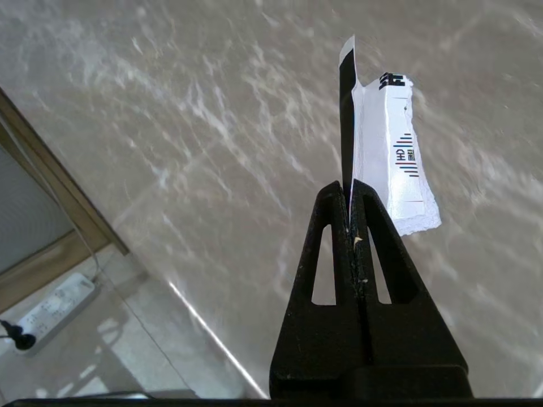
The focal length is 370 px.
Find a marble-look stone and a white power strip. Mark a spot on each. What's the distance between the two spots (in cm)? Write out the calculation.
Marble-look stone: pixel (207, 141), depth: about 22.3 cm
White power strip: pixel (56, 310), depth: about 94.3 cm
Difference in the image plane: about 68.9 cm
Depth difference = 94.3 - 22.3 = 72.0 cm
Distance = sqrt(difference in the image plane^2 + depth difference^2) = sqrt(68.9^2 + 72.0^2) = 99.7 cm
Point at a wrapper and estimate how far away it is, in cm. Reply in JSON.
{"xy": [390, 153], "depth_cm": 11.5}
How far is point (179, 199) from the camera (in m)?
0.197
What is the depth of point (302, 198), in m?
0.201
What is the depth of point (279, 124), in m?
0.233
